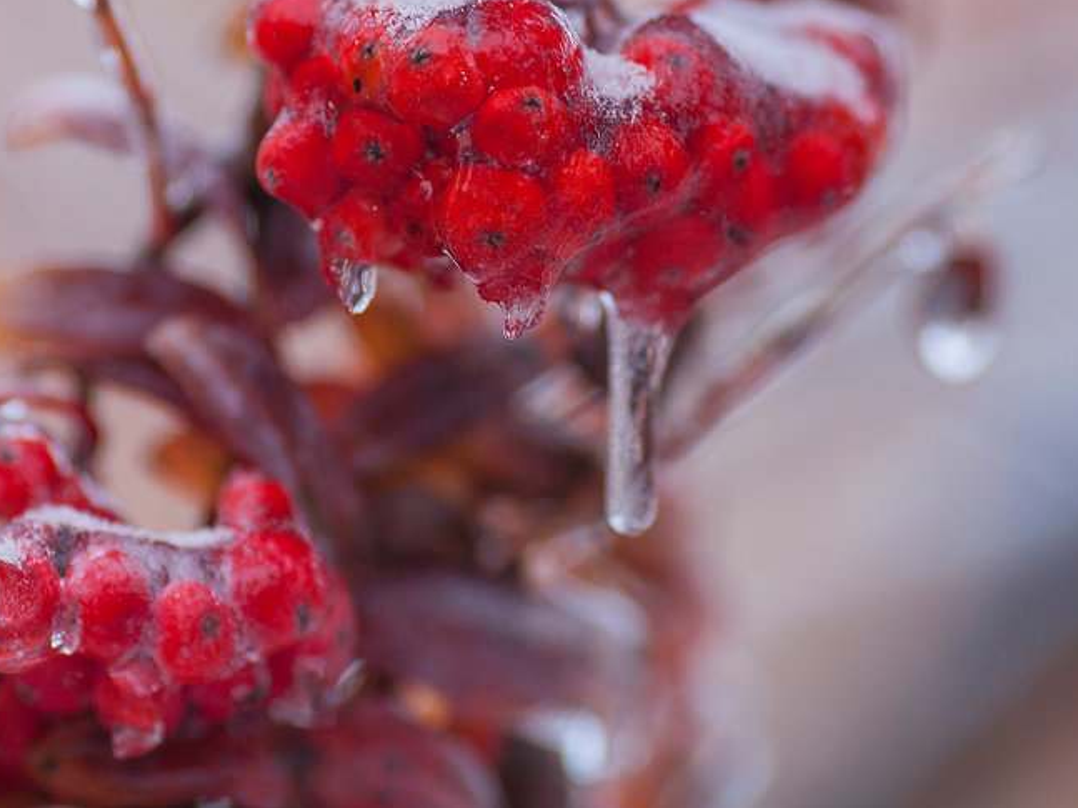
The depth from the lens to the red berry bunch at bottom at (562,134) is 15.2 cm.
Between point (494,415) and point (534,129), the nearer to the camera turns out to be point (534,129).
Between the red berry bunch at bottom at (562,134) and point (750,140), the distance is 2.1 cm.
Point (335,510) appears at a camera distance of 19.4 cm.
